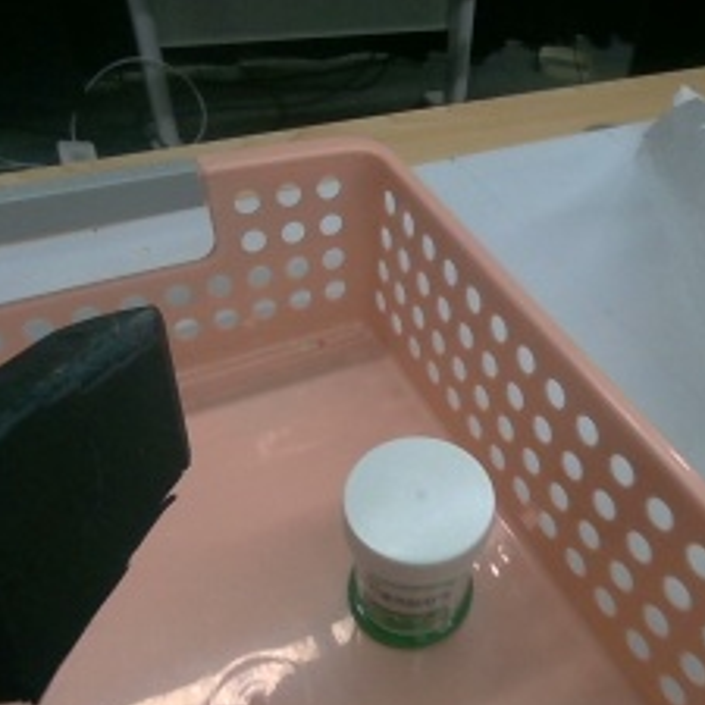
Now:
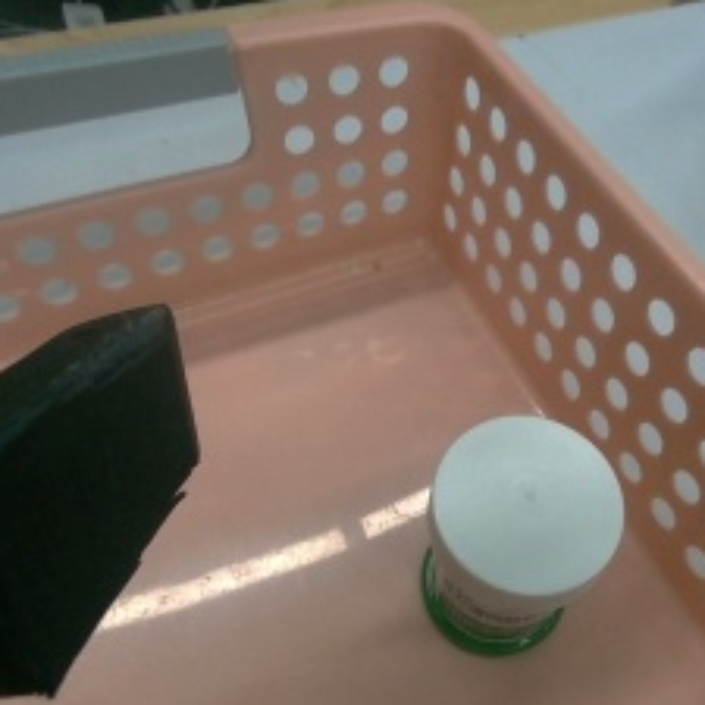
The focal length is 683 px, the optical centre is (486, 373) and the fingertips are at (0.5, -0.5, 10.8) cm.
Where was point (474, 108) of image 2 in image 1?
[392, 214]
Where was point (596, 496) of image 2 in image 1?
[473, 492]
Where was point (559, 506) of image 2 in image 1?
[442, 498]
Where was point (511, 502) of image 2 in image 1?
[405, 499]
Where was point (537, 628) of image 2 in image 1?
[446, 619]
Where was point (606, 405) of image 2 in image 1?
[499, 439]
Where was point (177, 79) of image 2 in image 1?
[156, 196]
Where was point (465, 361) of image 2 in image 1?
[394, 417]
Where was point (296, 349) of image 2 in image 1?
[252, 409]
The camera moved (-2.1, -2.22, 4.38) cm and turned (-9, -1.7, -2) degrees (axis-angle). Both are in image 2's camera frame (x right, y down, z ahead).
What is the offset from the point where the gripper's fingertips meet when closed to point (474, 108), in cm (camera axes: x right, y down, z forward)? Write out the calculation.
In image 1: (392, 214)
Lens distortion: small
Without the rotation = (392, 214) rotated by (9, 1.7, 2) degrees = (416, 93)
Shift in x = 416 - 474 = -58 px
Pixels from centre = 416 - 486 = -70 px
Depth = (focal length * move right - pixels from centre * move ahead) / shift = (683 * (-2.1) - (-70) * 4.38) / (-58) = (-1434.3 - (-306.6)) / (-58) = -1127.7 / (-58) = 19.4 cm
Right of the camera = (x - centre x) * depth / focal length = (474 - 486) * 19.4 / 683 = -0.3 cm
Down from the camera = (y - centre y) * depth / focal length = (108 - 373) * 19.4 / 683 = -7.5 cm
From the fingertips = (right, down, depth) - fingertips = (-0.3, -7.5, 19.4) - (0.5, -0.5, 10.8) = (-0.8, -7.0, 8.6) cm
Between the fingers? no
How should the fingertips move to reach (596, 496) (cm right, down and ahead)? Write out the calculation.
In image 1: (473, 492)
Lens distortion: small
Without the rotation = (473, 492) rotated by (9, 1.7, 2) degrees = (491, 383)
Shift in y = 383 - 496 = -113 px
Pixels from centre = 383 - 373 = 10 px
Depth = (focal length * move down - pixels from centre * move ahead) / shift = (683 * (-2.22) - 10 * 4.38) / (-113) = (-1516.26 - 43.8) / (-113) = -1560.06 / (-113) = 13.8 cm
Right of the camera = (x - centre x) * depth / focal length = (596 - 486) * 13.8 / 683 = 2.2 cm
Down from the camera = (y - centre y) * depth / focal length = (496 - 373) * 13.8 / 683 = 2.5 cm
From the fingertips = (right, down, depth) - fingertips = (2.2, 2.5, 13.8) - (0.5, -0.5, 10.8) = (1.7, 3.0, 3.0) cm
Between the fingers? no
